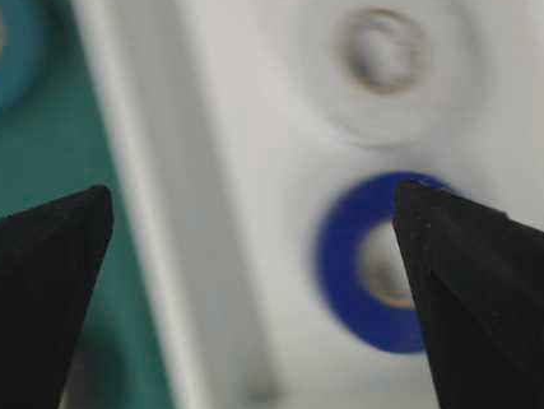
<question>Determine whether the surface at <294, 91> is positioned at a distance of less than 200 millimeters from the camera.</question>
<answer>Nope</answer>
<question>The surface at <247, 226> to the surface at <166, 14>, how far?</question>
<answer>9.7 centimeters</answer>
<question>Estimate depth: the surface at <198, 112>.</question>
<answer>35.2 centimeters</answer>
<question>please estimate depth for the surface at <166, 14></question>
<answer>35.3 centimeters</answer>
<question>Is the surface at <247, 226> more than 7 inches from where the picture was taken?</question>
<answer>Yep</answer>
